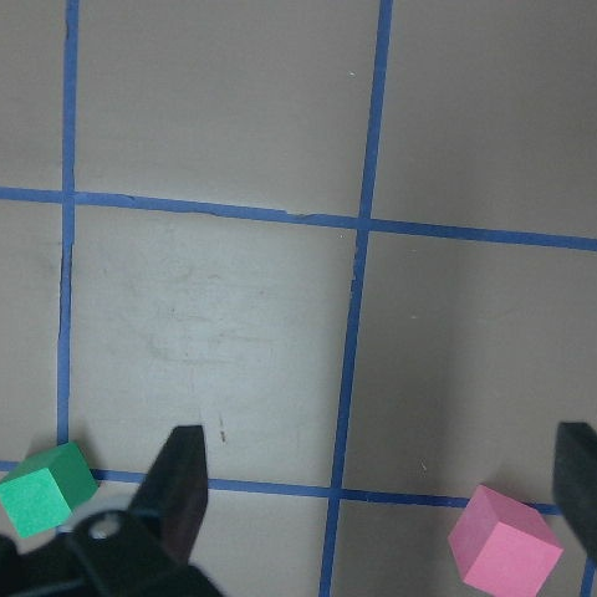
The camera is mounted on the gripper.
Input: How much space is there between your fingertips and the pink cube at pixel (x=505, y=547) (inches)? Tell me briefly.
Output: 14in, roughly.
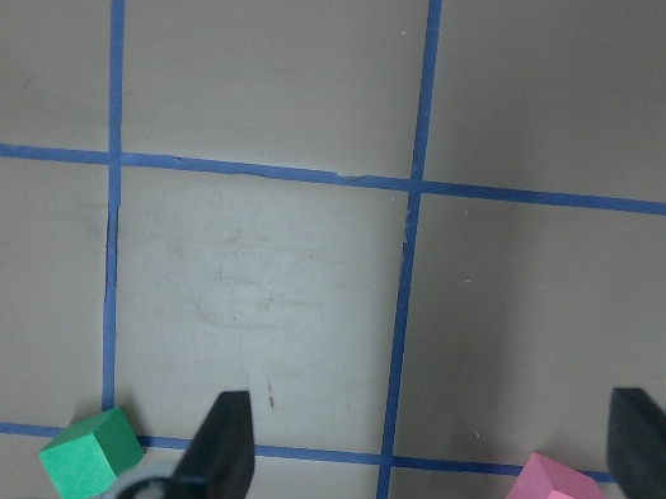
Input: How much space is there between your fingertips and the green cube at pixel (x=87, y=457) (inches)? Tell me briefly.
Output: 16in, roughly.
